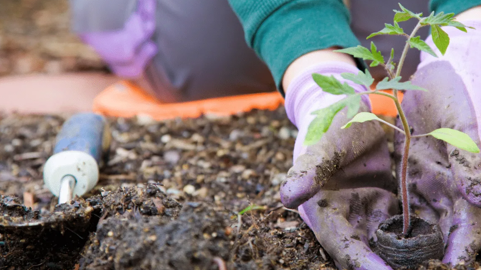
How far is the purple gardening glove at (468,113) to the glove cuff at (479,42) in millimetres? -> 80
How much distance separates the camera from the purple gardening glove at (468,113) in millimetres? -> 555
Tell me: the glove cuff at (479,42) or the plant stem at (407,141), which is nearer the camera? -> plant stem
